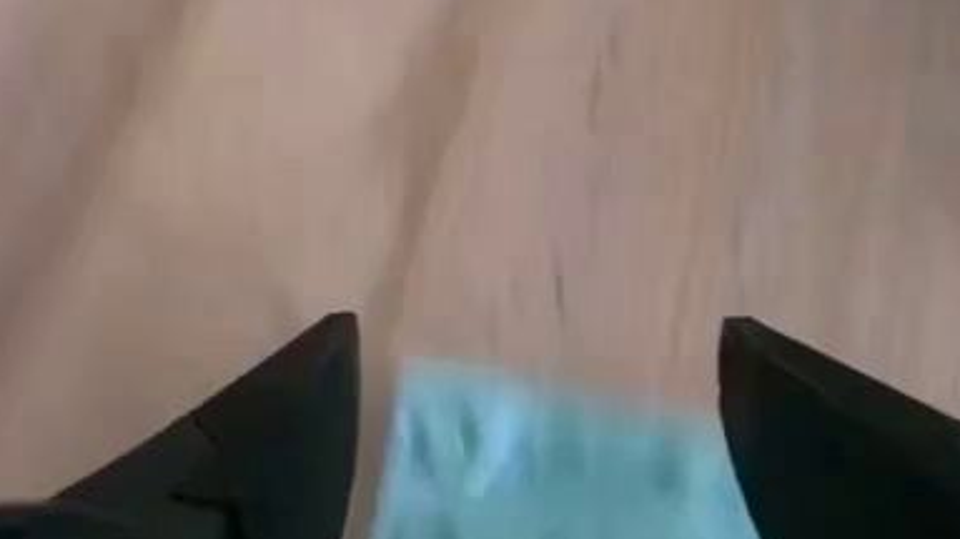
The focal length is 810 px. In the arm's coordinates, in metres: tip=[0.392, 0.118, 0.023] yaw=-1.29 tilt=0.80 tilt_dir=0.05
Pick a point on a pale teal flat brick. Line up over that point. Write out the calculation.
Pale teal flat brick: at (555, 505)
Spot straight below the gripper: (514, 372)
Gap right in the picture ≈ 0.006 m
Gap up in the picture ≈ -0.018 m
Picture right, in the arm's axes = (cos(yaw), sin(yaw)) = (cos(-1.29), sin(-1.29)) = (0.277, -0.961)
Picture up, in the arm's axes = (-sin(yaw), cos(yaw)) = (0.961, 0.277)
Move = gap right × picture right + gap up × picture up = 0.006 × (0.277, -0.961) + (-0.018) × (0.961, 0.277) = (-0.016, -0.011) m
Goal = tip + move = (0.392, 0.118) + (-0.016, -0.011) = (0.376, 0.107) m
Distance to move = √((-0.016)² + (-0.011)²) = 0.019 m
Lined up to begin with (within 0.02 m)? 0.019 < 0.02, so yes
